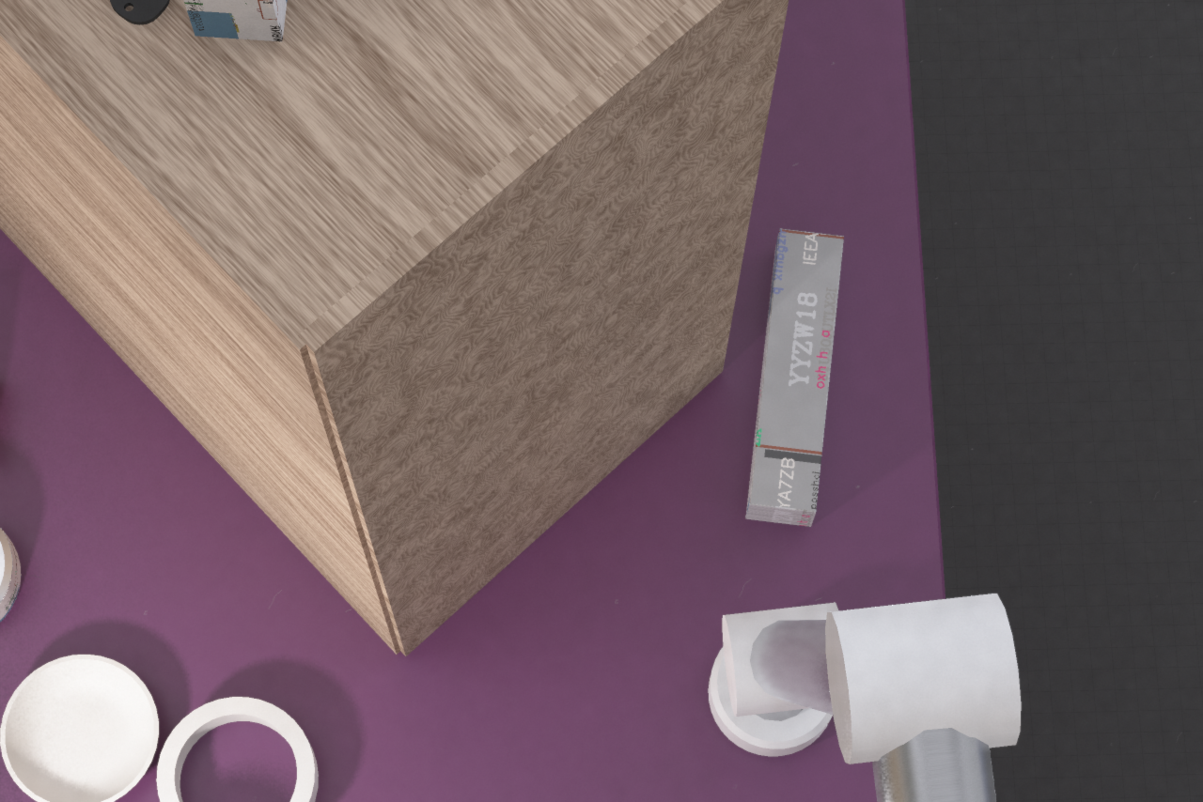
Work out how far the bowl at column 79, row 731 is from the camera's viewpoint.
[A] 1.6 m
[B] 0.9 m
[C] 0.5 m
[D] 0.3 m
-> A
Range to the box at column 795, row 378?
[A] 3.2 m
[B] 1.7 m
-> B
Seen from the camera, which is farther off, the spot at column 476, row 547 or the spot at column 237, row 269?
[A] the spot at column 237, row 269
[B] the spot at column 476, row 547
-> B
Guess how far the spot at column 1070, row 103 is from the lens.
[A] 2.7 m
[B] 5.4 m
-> A
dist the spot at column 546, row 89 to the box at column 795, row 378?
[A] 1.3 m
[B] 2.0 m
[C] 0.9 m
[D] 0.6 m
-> D
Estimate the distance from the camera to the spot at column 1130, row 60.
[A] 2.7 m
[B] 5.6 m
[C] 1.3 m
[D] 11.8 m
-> A
